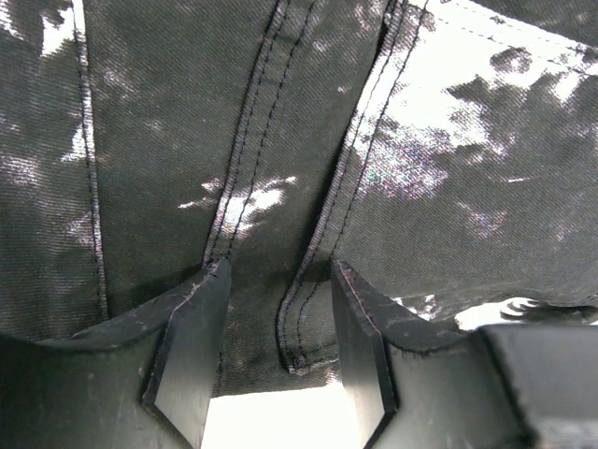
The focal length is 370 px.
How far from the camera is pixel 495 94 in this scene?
0.415 feet

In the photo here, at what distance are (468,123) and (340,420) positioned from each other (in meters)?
0.168

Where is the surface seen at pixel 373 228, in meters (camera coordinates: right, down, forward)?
(0.033, 0.000, 0.147)

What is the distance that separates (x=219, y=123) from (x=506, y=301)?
192 mm

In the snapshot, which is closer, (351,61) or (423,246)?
(351,61)

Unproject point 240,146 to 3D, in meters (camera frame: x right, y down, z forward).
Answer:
(-0.017, -0.027, 0.124)

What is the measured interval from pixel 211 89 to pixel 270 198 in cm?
4.3

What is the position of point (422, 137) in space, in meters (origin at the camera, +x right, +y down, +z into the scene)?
(0.048, -0.033, 0.133)

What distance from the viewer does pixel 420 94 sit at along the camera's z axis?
12.7 centimetres

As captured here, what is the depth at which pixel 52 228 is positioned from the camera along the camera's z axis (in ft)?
0.378

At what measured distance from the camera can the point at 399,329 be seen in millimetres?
78

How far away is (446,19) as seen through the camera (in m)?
0.117

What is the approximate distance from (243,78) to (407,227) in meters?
0.084

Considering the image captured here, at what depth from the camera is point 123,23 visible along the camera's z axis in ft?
0.318

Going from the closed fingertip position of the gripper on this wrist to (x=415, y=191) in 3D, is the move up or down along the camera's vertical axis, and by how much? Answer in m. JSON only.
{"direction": "up", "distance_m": 0.031}

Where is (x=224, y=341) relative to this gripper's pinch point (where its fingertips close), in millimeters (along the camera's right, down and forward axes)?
(-24, 32, 9)

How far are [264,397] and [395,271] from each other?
0.284ft

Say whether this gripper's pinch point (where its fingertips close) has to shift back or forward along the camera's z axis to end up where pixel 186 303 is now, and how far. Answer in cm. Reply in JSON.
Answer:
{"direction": "back", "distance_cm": 5.2}

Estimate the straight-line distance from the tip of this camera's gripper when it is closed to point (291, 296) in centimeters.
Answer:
1.7

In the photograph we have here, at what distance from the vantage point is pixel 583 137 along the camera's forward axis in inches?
5.11

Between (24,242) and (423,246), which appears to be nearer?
(24,242)

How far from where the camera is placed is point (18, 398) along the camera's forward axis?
0.043 m

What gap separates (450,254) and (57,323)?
0.152m

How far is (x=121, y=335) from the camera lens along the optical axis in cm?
7.4
